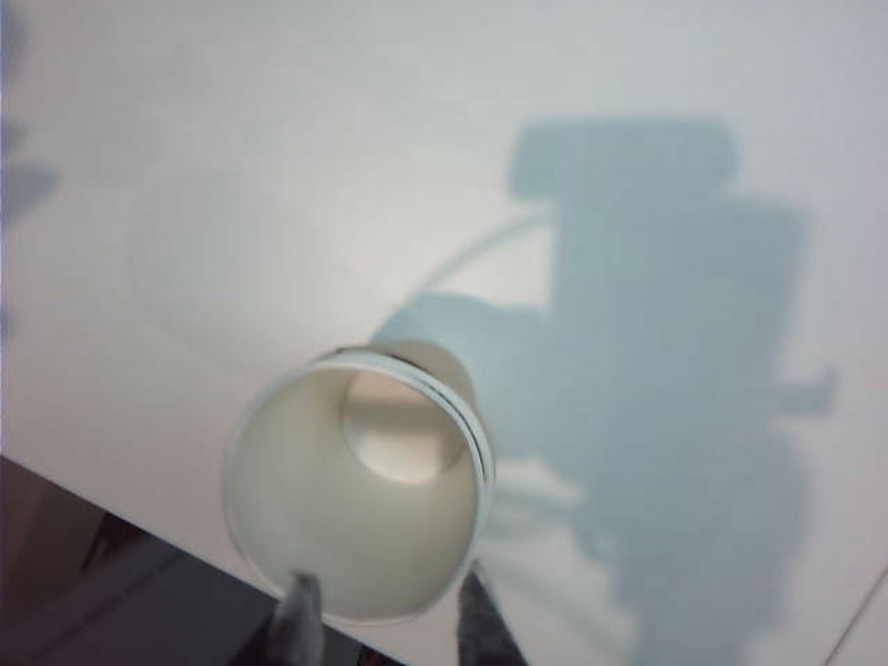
Is the stacked cups located at 357,500 positioned less than 9 centimetres from the arm's fingertips? Return a boolean. -> False
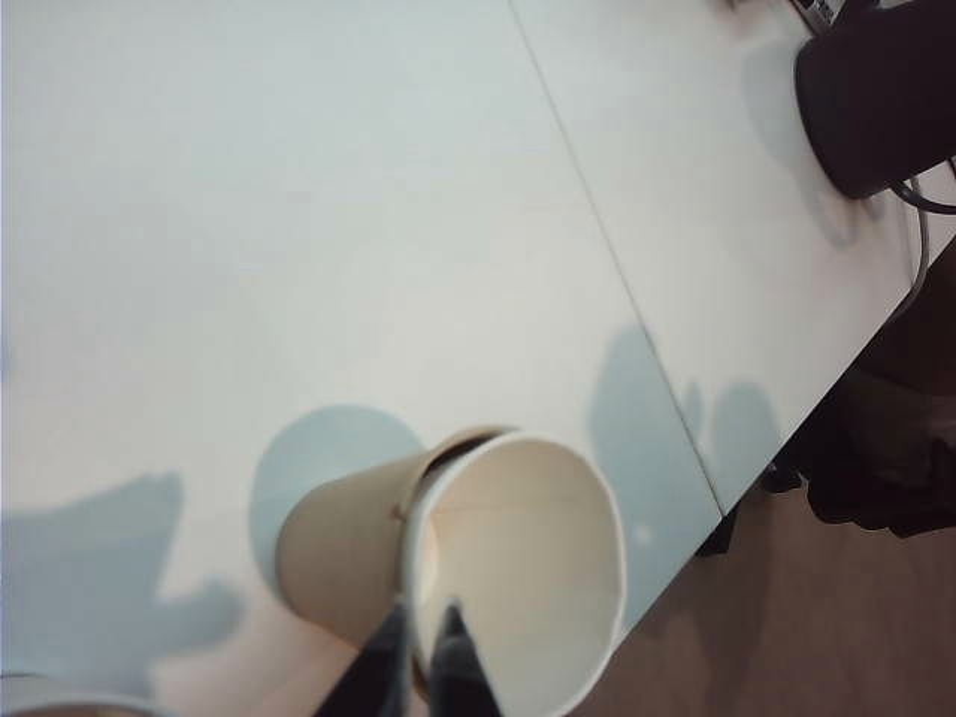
Is the brown cup located at 338,545 positioned less than 5 centimetres from the arm's fingertips? Return a boolean. -> False
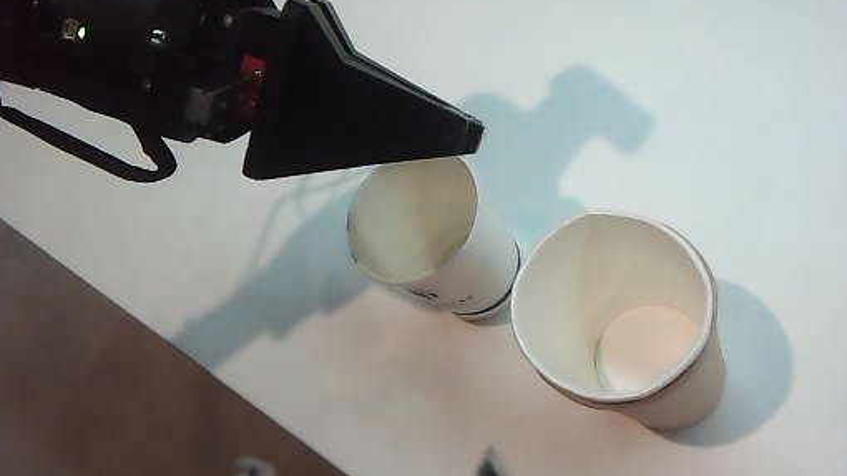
Is the lone logo cup located at 439,236 positioned less than 80 centimetres from the arm's fingertips? Return a boolean. -> True
